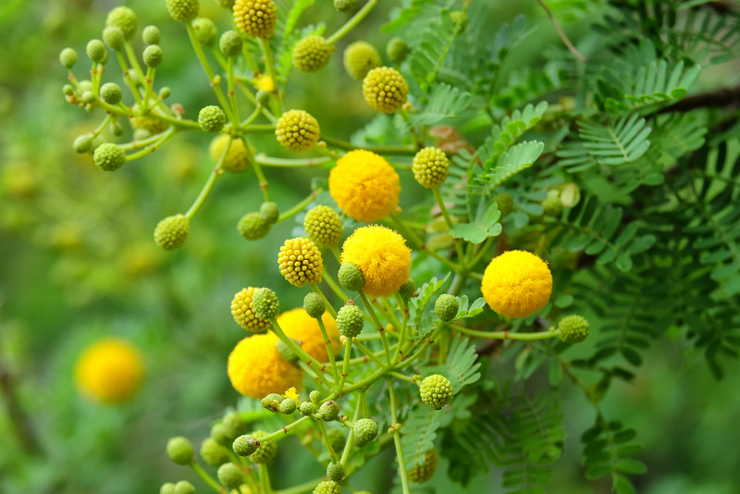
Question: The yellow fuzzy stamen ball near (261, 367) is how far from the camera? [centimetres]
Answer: 16.7 cm

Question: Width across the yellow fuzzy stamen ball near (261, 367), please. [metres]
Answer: 0.012 m

